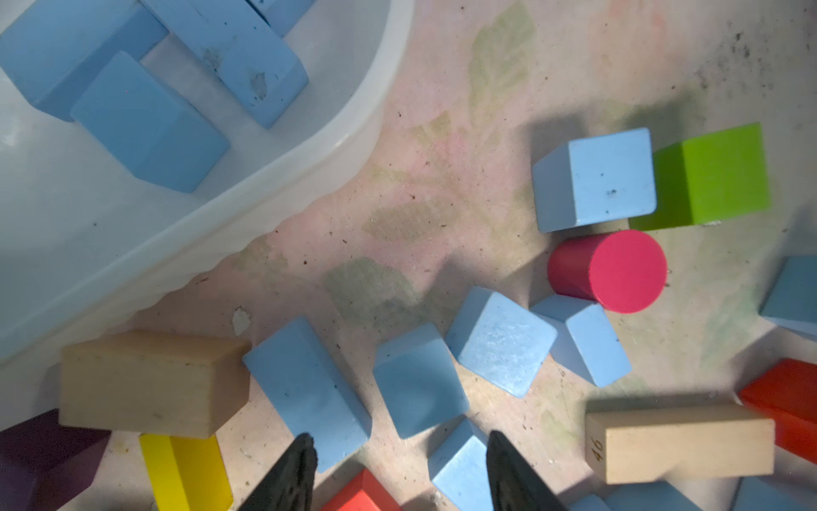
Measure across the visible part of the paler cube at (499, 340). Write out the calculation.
True size: about 2.9 cm
Endpoints: (479, 375), (519, 306)
Apparent size = sqrt((519 - 479)^2 + (375 - 306)^2) = 80 px
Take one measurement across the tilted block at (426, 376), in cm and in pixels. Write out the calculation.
True size: about 3.0 cm
Endpoints: (382, 396), (453, 365)
Apparent size = sqrt((453 - 382)^2 + (396 - 365)^2) = 77 px
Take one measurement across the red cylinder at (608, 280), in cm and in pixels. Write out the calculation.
True size: about 2.7 cm
Endpoints: (602, 234), (613, 311)
Apparent size = sqrt((613 - 602)^2 + (311 - 234)^2) = 78 px
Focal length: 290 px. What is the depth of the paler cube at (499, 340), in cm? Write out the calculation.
Depth = focal length * true size / apparent size = 290 * 2.9 / 80 = 10.5 cm
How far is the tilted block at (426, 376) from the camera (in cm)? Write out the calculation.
Depth = focal length * true size / apparent size = 290 * 3.0 / 77 = 11.3 cm
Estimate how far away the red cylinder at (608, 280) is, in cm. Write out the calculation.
Depth = focal length * true size / apparent size = 290 * 2.7 / 78 = 10.0 cm
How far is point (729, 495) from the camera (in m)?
0.142
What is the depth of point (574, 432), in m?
0.139
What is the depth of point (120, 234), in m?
0.131
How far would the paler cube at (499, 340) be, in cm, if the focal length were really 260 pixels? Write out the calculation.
Depth = focal length * true size / apparent size = 260 * 2.9 / 80 = 9.4 cm
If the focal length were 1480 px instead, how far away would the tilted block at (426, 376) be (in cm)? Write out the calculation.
Depth = focal length * true size / apparent size = 1480 * 3.0 / 77 = 57.7 cm
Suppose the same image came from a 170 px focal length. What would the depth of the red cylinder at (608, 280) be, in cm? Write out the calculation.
Depth = focal length * true size / apparent size = 170 * 2.7 / 78 = 5.9 cm
